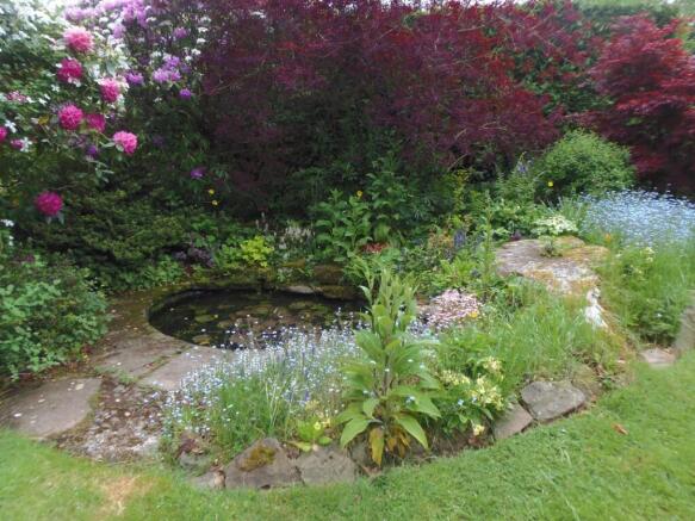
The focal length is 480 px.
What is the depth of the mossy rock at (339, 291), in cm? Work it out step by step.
Endpoints: (318, 288), (361, 292)
Actual size: about 42.3 cm
Apparent size = sqrt((361 - 318)^2 + (292 - 288)^2) = 43 px
Depth = focal length * actual size / apparent size = 480 * 42.3 / 43 = 472.2 cm
